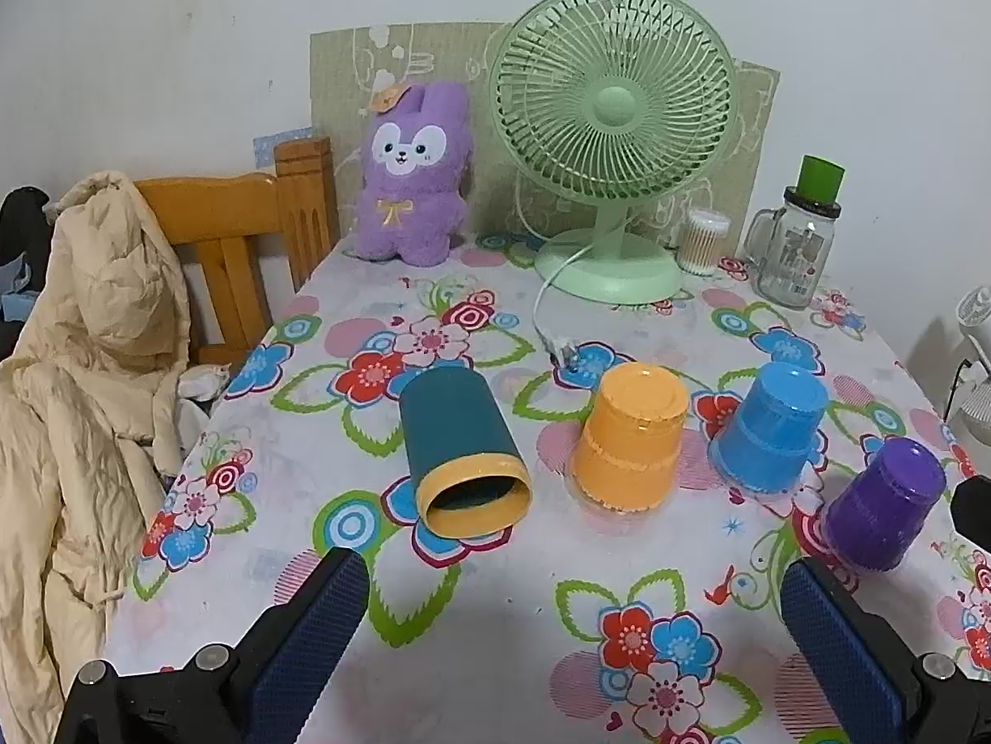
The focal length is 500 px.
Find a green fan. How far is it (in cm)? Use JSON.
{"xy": [615, 128], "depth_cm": 36.7}
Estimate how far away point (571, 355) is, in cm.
43.3
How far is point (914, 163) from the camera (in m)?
0.57
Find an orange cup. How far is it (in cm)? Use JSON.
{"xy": [631, 435], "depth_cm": 27.7}
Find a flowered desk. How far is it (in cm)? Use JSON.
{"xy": [501, 671], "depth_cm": 23.2}
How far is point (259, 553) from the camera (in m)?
0.26
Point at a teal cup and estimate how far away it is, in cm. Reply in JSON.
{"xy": [463, 462], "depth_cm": 26.3}
